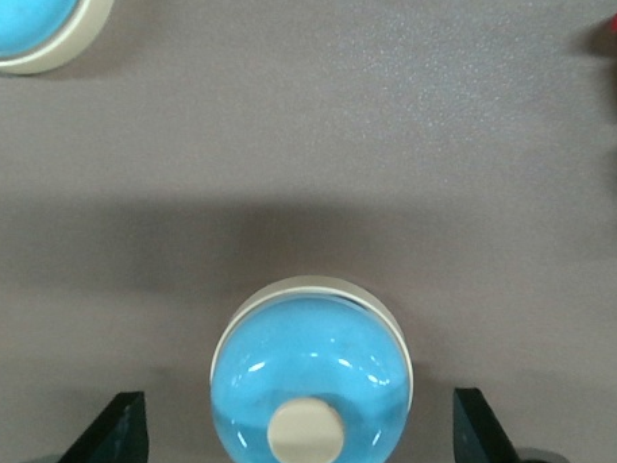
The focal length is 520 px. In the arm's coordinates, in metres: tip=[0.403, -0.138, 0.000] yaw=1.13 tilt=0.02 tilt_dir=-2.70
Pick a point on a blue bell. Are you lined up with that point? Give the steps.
Blue bell: at (311, 386)
Where the gripper would land: (299, 400)
Error right in the picture ≈ 0.006 m
Error up in the picture ≈ 0.016 m
Picture right, in the arm's axes = (cos(yaw), sin(yaw)) = (cos(1.13), sin(1.13)) = (0.427, 0.904)
Picture up, in the arm's axes = (-sin(yaw), cos(yaw)) = (-0.904, 0.427)
Move = error right · picture right + error up · picture up = 0.006 · (0.427, 0.904) + 0.016 · (-0.904, 0.427) = (-0.012, 0.012) m
Target = tip + move = (0.403, -0.138) + (-0.012, 0.012) = (0.391, -0.126) m
Length of the move = √((-0.012)² + 0.012²) = 0.017 m
Lined up (within 0.02 m)? 0.017 < 0.02, so yes
